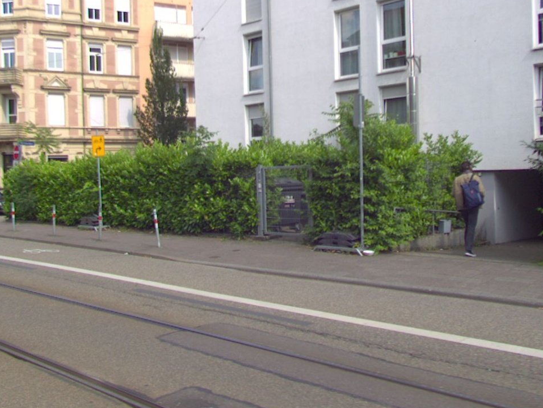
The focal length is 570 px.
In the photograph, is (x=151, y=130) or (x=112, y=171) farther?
(x=151, y=130)

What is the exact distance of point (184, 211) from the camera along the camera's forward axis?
15.2 metres

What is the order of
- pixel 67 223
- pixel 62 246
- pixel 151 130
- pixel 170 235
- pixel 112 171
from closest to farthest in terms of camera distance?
pixel 62 246
pixel 170 235
pixel 112 171
pixel 67 223
pixel 151 130

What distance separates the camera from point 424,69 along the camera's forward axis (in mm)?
16913

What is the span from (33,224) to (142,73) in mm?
21632

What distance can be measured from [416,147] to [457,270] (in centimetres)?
372

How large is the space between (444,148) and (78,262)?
9282 millimetres

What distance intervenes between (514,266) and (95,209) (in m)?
12.7

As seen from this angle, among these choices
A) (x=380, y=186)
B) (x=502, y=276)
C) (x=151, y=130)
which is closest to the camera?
(x=502, y=276)

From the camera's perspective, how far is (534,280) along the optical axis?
334 inches

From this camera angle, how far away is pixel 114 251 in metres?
13.3

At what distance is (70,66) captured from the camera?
124ft

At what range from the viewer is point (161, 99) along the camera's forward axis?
115 ft

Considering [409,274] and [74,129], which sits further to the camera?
[74,129]

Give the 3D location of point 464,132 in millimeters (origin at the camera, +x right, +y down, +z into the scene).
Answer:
(5519, -1991, 16224)

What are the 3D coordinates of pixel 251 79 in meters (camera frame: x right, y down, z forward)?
(-0.81, -4.73, 22.00)

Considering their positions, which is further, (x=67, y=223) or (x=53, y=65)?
(x=53, y=65)

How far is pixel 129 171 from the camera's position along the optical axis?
1657 centimetres

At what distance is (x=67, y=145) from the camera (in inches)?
1488

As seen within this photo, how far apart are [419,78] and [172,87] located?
22406mm

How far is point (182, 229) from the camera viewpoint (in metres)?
15.4

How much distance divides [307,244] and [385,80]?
24.1 ft

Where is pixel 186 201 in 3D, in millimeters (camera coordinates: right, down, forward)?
(-2250, -76, 14990)
